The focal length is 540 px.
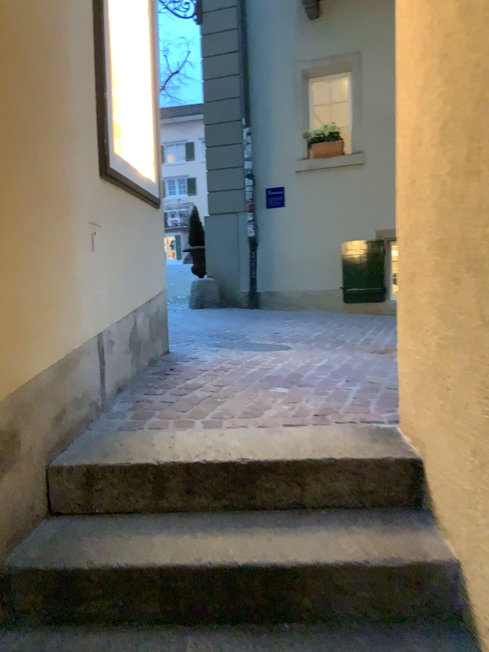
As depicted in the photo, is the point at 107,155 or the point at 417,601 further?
the point at 107,155

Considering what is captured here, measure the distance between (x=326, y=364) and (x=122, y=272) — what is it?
4.35 feet

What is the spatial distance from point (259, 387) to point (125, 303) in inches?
33.1

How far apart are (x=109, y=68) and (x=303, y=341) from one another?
8.14 ft

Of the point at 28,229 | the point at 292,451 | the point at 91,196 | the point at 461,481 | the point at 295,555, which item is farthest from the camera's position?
the point at 91,196

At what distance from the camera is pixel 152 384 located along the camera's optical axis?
282 cm

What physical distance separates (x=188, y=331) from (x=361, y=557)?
10.9ft

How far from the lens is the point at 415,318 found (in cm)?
173

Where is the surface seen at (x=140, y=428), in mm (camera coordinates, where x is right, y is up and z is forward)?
(-415, -438, 2172)

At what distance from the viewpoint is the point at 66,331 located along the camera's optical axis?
2053mm

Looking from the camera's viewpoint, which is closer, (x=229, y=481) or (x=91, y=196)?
(x=229, y=481)

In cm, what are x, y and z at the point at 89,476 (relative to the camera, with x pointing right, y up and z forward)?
(-53, -54, 184)

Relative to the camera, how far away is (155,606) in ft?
4.97

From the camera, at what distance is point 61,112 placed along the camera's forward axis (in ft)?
6.64

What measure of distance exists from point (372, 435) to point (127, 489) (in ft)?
2.91

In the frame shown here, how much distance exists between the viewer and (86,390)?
2.24m

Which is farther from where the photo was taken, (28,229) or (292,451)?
(292,451)

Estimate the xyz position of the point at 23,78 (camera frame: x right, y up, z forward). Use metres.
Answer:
(-0.71, 0.77, 1.74)

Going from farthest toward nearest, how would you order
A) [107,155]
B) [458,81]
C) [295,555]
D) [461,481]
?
[107,155], [295,555], [461,481], [458,81]

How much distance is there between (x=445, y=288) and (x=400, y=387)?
2.02 feet

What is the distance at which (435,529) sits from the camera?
158 centimetres

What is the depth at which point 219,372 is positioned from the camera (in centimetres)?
308

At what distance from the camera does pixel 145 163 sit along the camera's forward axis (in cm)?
343
